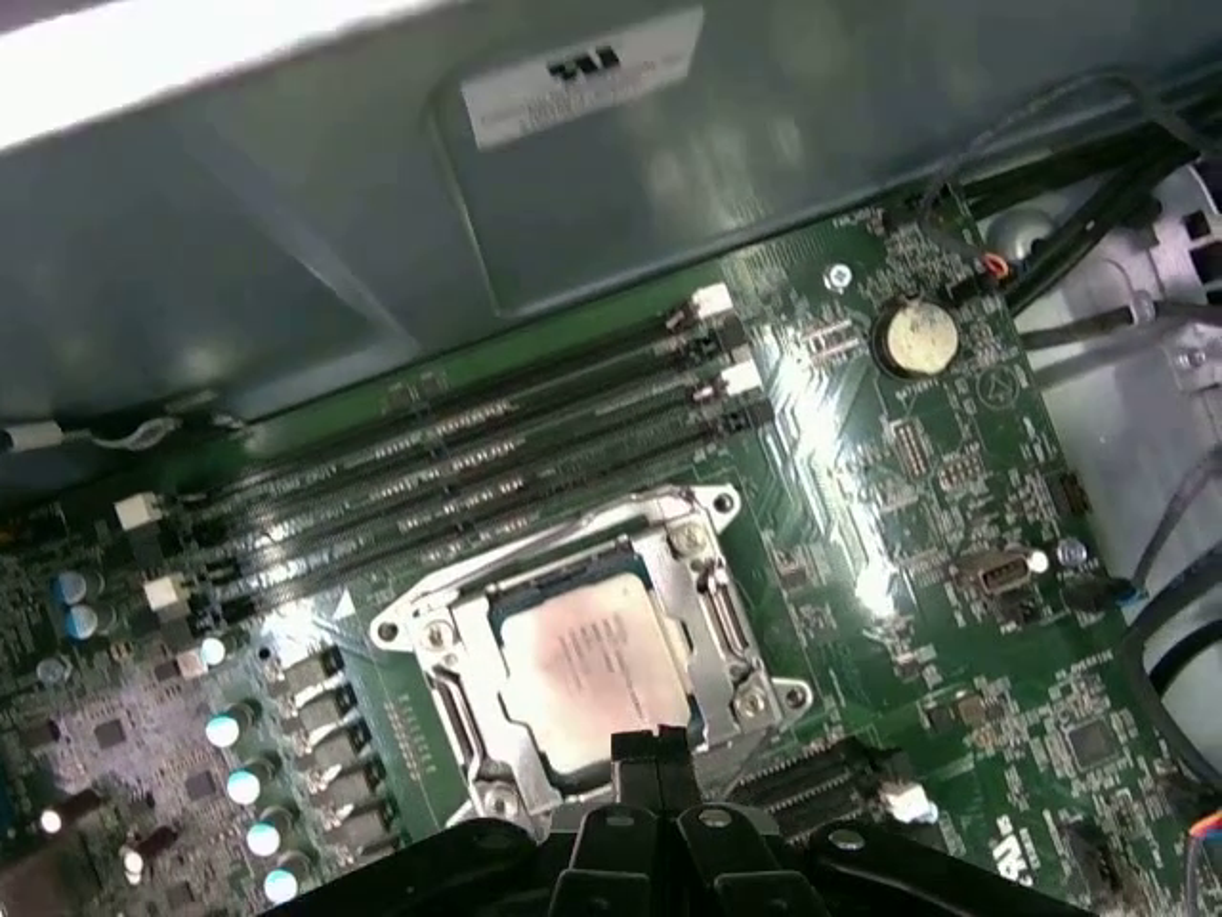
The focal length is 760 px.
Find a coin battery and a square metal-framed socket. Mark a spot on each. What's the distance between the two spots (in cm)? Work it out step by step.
Coin battery: pixel (915, 339), depth ≈ 20.3 cm
Square metal-framed socket: pixel (430, 633), depth ≈ 19.3 cm
Gap in the image plane ≈ 14.9 cm
Depth gap = 20.3 − 19.3 = 1.0 cm
Distance = √(gap in the image plane² + depth gap²) = √(14.9² + 1.0²) = 14.9 cm
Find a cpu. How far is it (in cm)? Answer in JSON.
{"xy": [583, 660], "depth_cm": 19.2}
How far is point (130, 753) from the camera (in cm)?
19.2
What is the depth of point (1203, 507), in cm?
22.8
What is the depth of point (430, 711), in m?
0.197
